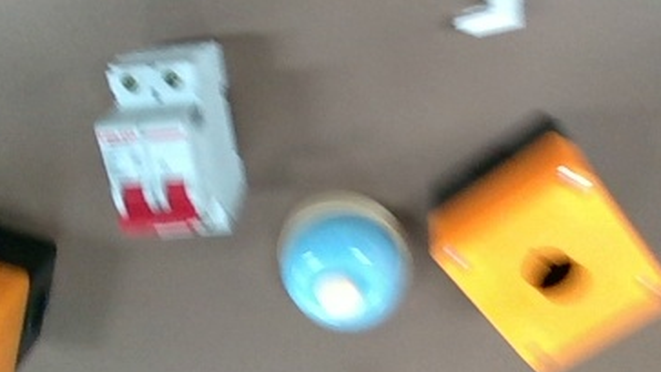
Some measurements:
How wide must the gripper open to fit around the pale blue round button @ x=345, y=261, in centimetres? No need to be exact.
6 cm
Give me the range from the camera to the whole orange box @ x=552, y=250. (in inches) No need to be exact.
12 in
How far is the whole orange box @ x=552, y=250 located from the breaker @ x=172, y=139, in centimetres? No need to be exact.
16 cm
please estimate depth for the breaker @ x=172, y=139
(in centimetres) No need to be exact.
27 cm
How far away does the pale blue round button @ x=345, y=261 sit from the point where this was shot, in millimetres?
328 mm
